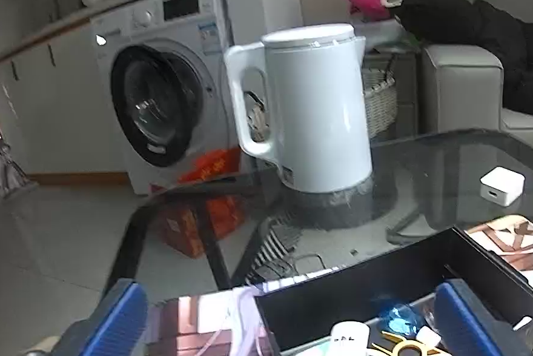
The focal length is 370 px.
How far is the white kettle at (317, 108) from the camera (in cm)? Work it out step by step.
True span ≈ 19.0 cm
Opposite edges: (233, 116), (365, 105)
Span in the image = √((365 - 233)² + (116 - 105)²) = 132 px
Distance = focal length × true span / span in the image = 370 × 19.0 / 132 = 53.3 cm
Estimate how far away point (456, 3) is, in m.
0.998
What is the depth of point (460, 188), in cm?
47.7
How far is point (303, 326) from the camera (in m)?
0.280
